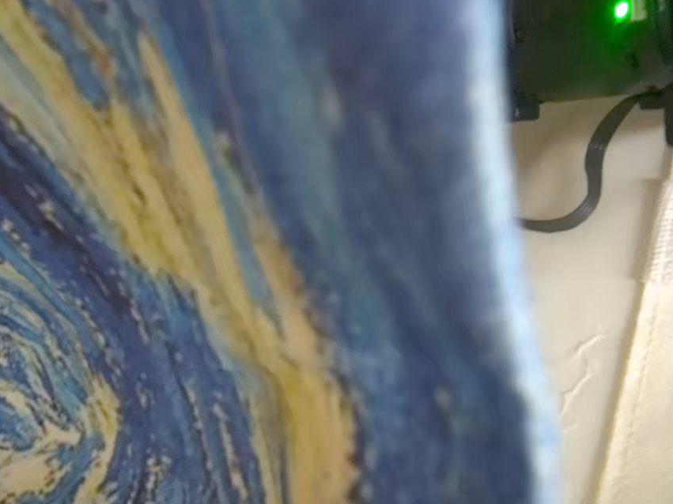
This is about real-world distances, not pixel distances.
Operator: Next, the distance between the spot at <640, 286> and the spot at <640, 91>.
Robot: 6.0 cm
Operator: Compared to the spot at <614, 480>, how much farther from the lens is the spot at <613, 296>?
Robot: 3.3 cm
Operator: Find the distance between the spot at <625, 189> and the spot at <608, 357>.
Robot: 6.5 cm
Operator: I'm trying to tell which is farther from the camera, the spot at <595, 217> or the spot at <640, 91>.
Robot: the spot at <595, 217>
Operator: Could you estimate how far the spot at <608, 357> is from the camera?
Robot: 17.6 cm
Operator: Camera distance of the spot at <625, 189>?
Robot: 20.6 cm
